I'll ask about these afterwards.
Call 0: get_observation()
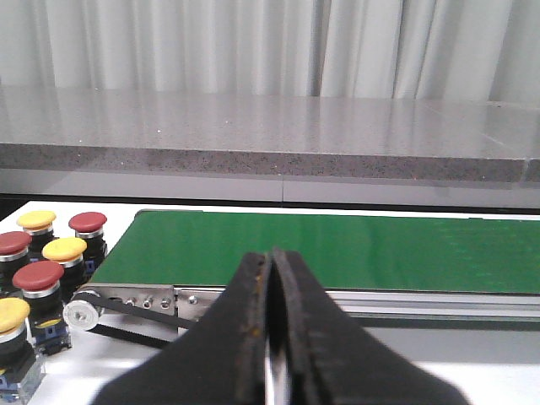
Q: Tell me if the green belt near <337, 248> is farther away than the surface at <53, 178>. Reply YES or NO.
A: NO.
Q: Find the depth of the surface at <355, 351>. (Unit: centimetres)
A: About 6.9 cm.
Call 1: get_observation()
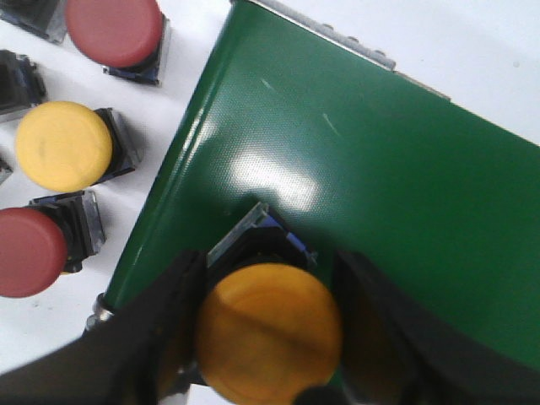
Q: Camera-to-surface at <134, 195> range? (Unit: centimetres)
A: About 25.1 cm.
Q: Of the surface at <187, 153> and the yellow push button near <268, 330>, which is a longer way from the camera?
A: The surface at <187, 153>.
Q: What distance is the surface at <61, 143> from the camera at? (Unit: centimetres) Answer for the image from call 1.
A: About 17.3 cm.
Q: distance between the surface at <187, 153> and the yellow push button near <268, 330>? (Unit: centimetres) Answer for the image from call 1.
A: About 10.5 cm.
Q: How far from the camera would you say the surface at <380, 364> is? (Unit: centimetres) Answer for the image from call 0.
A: About 6.5 cm.
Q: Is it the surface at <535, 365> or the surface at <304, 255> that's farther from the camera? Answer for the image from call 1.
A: The surface at <535, 365>.
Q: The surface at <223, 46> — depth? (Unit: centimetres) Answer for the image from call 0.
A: About 110.3 cm.
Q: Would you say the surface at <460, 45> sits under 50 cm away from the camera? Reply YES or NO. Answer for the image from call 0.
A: NO.
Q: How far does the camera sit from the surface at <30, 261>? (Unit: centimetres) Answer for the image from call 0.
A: About 42.9 cm.
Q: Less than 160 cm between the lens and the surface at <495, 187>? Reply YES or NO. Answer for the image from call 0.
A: YES.
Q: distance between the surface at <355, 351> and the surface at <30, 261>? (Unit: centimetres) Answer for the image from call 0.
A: About 44.8 cm.
